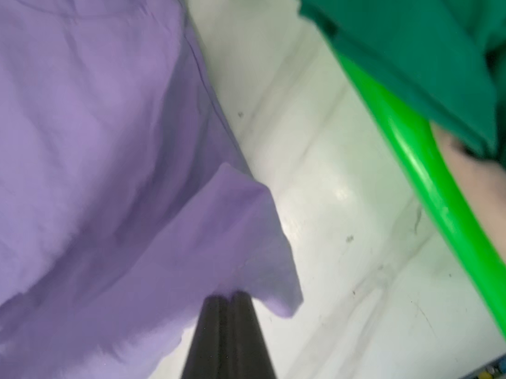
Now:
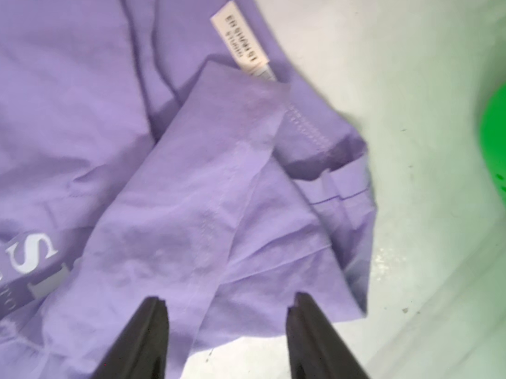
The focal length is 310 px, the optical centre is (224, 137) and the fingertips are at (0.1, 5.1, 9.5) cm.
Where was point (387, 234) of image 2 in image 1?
[210, 38]
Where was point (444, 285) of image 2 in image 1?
[274, 80]
